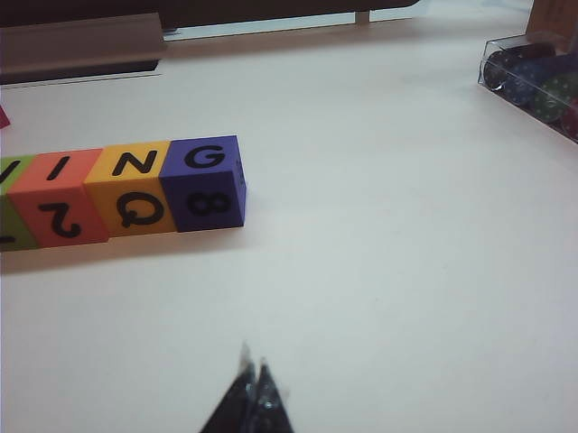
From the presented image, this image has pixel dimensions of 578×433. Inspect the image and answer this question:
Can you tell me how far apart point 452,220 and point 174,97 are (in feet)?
1.257

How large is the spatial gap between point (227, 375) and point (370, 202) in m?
0.179

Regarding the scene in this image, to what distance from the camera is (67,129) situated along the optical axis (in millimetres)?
480

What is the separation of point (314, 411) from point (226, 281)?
0.107 meters

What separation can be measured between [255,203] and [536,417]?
0.238 metres

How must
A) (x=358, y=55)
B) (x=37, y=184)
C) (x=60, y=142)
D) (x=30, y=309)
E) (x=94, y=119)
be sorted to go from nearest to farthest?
(x=30, y=309), (x=37, y=184), (x=60, y=142), (x=94, y=119), (x=358, y=55)

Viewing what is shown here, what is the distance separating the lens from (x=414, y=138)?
1.352 ft

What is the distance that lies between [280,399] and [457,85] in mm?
435

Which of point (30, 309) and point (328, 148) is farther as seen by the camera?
point (328, 148)

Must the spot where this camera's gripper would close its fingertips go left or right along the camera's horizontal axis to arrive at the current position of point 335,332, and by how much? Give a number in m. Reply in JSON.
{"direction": "right", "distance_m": 0.033}

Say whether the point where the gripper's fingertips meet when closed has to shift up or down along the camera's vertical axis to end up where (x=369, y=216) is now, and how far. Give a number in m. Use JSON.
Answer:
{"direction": "up", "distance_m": 0.036}

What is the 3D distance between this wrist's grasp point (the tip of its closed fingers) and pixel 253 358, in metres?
0.147

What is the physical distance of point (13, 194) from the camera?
11.28 inches

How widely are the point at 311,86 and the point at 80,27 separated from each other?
0.379 metres

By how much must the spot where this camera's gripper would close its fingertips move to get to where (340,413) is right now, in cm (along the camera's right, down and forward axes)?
(3.2, 6.3, 11.1)

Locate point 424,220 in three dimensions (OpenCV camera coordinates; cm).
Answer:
(10.0, 0.4, 31.5)

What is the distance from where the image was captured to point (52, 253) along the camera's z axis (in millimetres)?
315

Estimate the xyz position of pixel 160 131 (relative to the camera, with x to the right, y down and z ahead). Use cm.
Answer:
(-15.0, -9.4, 46.3)

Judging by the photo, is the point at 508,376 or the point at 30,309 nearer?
the point at 508,376

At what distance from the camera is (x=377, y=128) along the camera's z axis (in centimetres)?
43.3

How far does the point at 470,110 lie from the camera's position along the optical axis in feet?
1.473

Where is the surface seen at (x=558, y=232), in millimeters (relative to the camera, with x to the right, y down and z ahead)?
(189, 12, 295)

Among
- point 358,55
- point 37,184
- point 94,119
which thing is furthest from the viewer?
point 358,55

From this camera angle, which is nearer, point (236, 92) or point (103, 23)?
point (236, 92)

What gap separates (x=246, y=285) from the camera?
0.908ft

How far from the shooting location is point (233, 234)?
31.8 cm

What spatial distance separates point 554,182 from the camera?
0.339 metres
